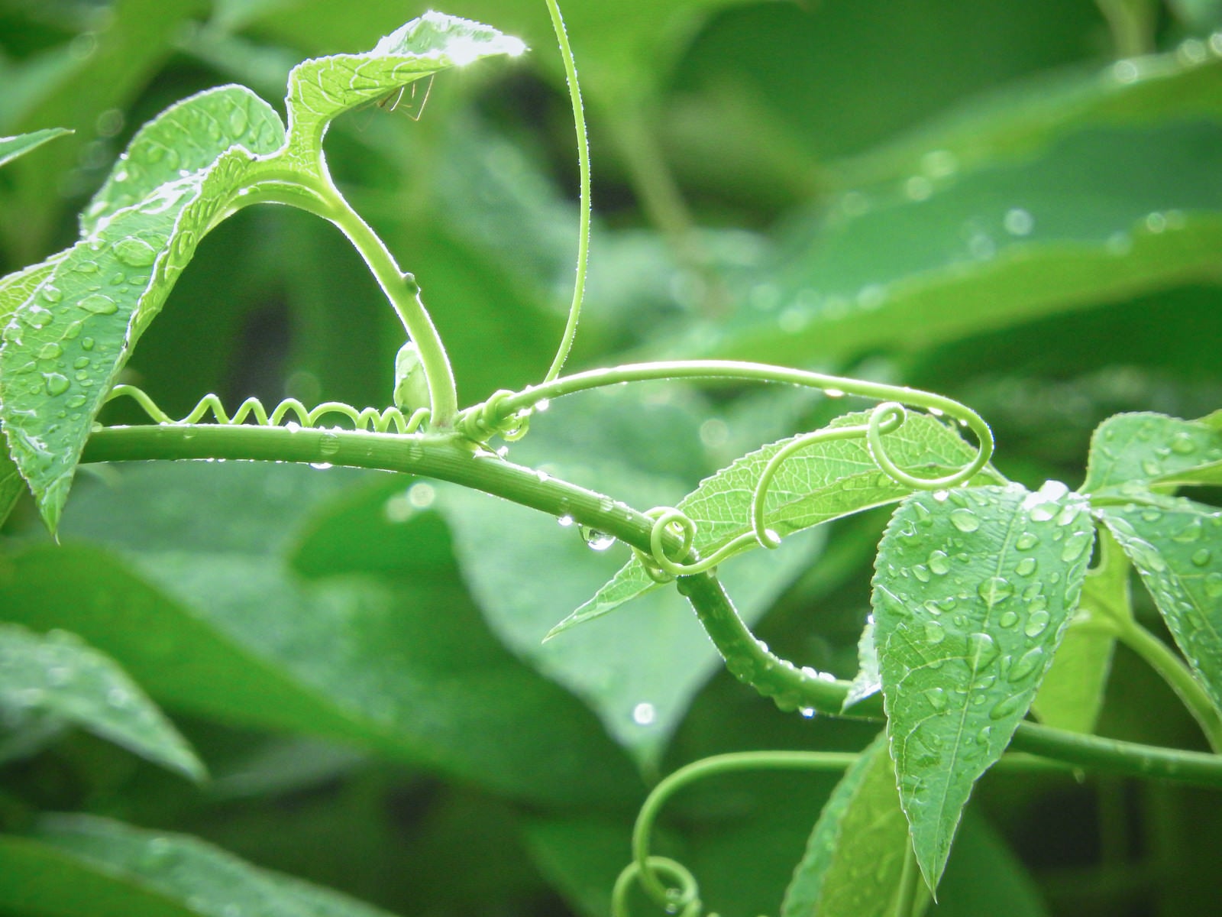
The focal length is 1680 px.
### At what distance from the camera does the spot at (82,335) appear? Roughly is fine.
21 centimetres

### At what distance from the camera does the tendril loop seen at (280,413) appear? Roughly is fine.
23 centimetres

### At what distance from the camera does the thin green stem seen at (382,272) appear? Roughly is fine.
23 centimetres

